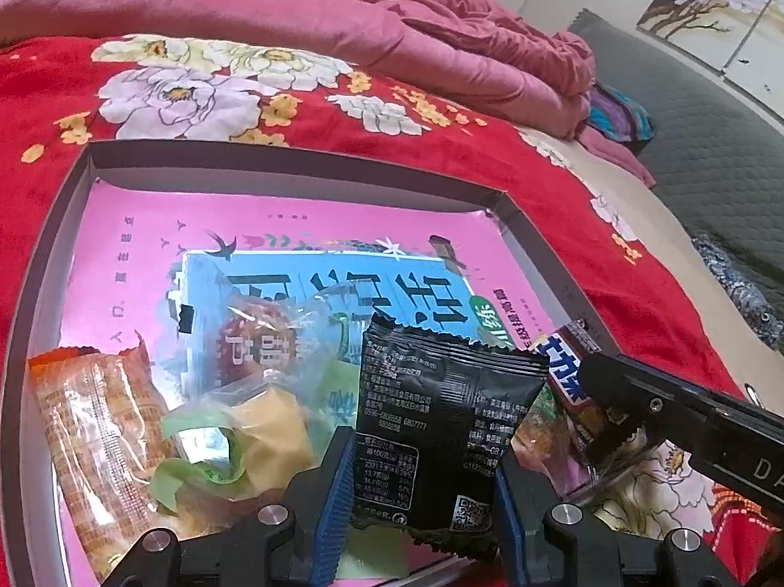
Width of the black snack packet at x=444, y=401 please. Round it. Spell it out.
four centimetres
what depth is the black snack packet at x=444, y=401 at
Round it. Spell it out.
ten centimetres
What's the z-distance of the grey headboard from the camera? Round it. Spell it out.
one hundred seven centimetres
